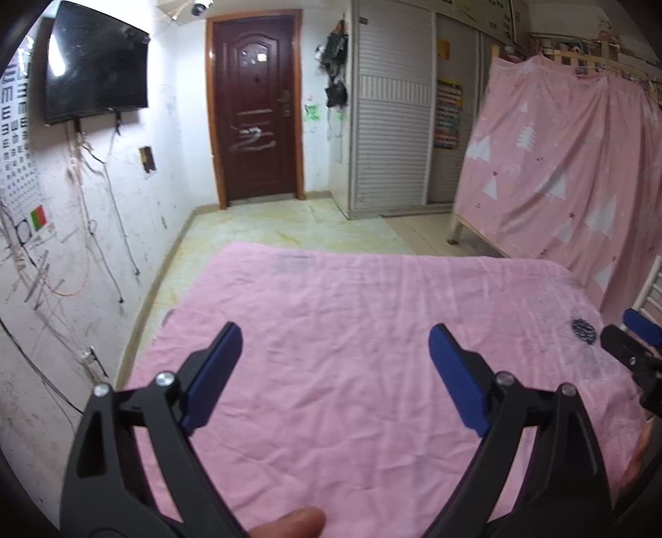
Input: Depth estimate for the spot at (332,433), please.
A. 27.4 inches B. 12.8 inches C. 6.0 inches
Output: C
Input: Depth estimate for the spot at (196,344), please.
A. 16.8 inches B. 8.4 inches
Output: B
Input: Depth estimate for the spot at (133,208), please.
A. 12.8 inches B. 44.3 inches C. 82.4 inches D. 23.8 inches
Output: B
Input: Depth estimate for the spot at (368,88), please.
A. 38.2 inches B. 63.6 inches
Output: B
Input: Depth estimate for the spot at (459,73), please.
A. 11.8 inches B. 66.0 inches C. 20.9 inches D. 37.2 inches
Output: B
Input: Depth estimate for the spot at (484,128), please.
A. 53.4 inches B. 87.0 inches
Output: A
